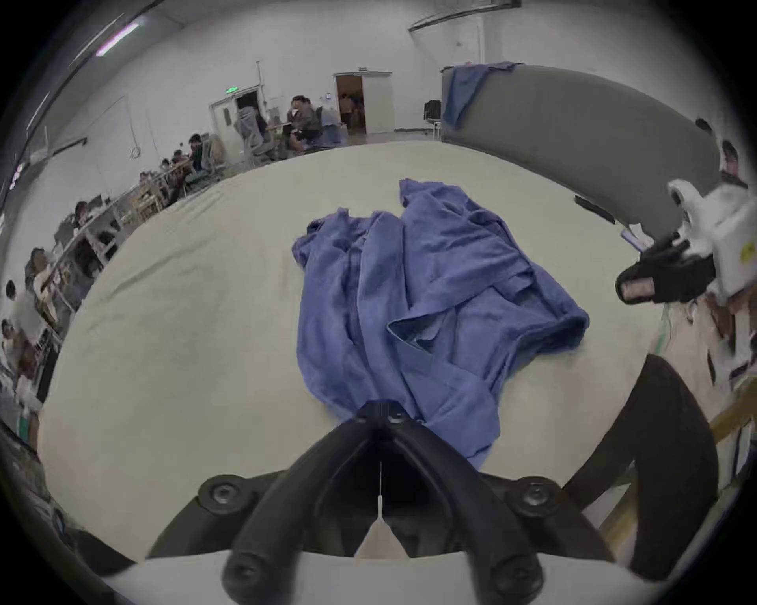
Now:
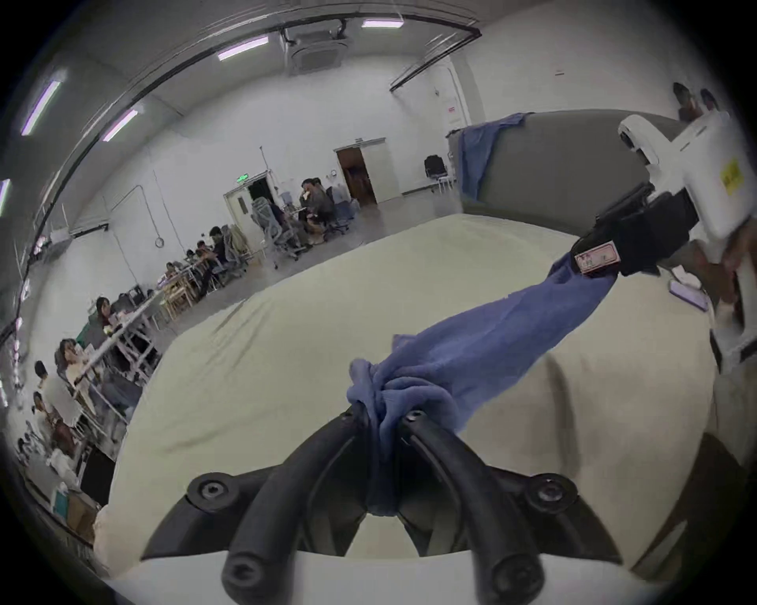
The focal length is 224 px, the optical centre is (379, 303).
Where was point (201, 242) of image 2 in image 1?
[179, 152]
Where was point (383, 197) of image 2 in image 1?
[374, 130]
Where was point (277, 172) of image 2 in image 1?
[269, 88]
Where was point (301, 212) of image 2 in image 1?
[286, 126]
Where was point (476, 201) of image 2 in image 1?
[454, 130]
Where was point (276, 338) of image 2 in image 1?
[233, 199]
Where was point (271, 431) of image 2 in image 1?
[205, 250]
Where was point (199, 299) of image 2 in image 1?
[168, 208]
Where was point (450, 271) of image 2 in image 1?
[404, 164]
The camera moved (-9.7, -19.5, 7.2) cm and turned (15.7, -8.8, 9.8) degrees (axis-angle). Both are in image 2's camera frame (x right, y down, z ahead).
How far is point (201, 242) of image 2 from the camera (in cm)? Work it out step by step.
Same point in image 1: (179, 152)
Lens distortion: too large to triangulate
Depth by eye ≈ 472.0 cm
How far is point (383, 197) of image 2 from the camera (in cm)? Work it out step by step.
Same point in image 1: (374, 130)
Lens distortion: too large to triangulate
Depth by eye ≈ 684.2 cm
